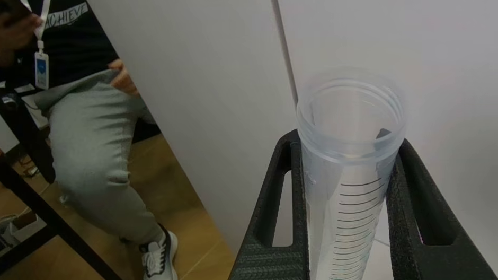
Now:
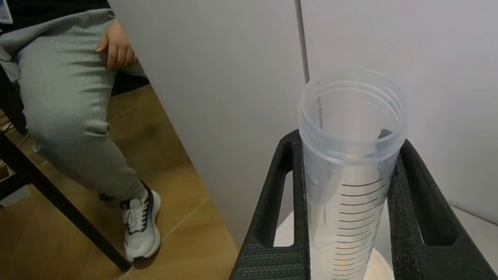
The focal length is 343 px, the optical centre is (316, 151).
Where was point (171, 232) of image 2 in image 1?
[188, 273]
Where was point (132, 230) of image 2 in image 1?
[151, 273]
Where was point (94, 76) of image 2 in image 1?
[116, 127]
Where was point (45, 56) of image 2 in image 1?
[73, 112]
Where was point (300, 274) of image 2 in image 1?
on the gripper
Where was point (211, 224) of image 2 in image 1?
[226, 264]
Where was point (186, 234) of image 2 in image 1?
[202, 276]
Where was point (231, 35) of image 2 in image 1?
[243, 112]
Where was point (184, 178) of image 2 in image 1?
[200, 218]
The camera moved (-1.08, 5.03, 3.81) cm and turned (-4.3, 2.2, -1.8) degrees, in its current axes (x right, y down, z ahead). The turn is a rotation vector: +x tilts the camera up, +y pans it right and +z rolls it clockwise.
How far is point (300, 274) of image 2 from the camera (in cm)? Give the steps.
Same point in image 1: it moves with the camera, so can't triangulate
Estimated depth ≈ 7.3 cm
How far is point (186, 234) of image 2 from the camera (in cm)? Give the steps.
Same point in image 1: (202, 276)
Lens distortion: small
Without the rotation = (202, 276) rotated by (4.3, -2.2, 1.8) degrees = (187, 245)
Shift in y = 245 - 234 = 11 px
Pixels from centre = 245 - 151 = 94 px
Depth = (focal length * move down - pixels from centre * move ahead) / shift = (343 * 5.03 - 94 * 3.81) / 11 = (1725.29 - 358.14) / 11 = 1367.15 / 11 = 124.3 cm
